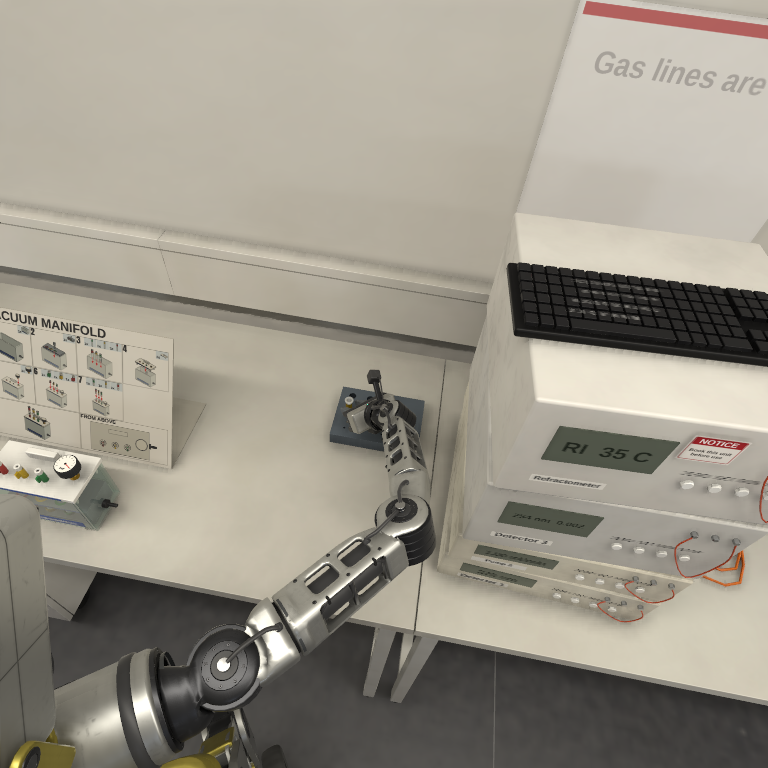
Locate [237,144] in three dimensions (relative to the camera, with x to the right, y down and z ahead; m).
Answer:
(-0.322, -0.526, 1.104)

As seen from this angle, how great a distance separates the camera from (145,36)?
3.190 ft

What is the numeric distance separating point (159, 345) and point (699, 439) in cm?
94.6

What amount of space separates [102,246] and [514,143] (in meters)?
1.054

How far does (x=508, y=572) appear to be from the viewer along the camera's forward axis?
0.943 metres

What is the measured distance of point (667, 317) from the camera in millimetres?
640

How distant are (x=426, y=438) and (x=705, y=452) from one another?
2.292 feet

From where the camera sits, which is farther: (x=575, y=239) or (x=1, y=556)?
(x=575, y=239)

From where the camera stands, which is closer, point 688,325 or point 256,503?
point 688,325

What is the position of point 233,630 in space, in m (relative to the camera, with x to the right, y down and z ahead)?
(-0.185, 0.302, 0.616)

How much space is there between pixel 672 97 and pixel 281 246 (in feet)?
2.903

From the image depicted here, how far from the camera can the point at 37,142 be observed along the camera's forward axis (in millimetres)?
1179

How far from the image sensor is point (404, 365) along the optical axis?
4.541 ft

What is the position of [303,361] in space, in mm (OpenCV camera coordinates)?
(-219, -61, 1365)

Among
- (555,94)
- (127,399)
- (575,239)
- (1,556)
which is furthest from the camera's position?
(127,399)

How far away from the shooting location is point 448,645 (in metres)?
1.760

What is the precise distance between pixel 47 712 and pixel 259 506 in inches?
24.02

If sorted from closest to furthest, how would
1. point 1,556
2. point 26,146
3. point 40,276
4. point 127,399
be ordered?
point 1,556
point 127,399
point 26,146
point 40,276

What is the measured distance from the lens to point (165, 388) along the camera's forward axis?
1055mm

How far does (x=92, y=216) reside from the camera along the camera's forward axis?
1313 millimetres

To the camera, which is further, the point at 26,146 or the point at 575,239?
the point at 26,146

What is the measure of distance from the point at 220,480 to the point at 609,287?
86.9 cm

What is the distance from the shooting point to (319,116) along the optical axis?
103.1cm
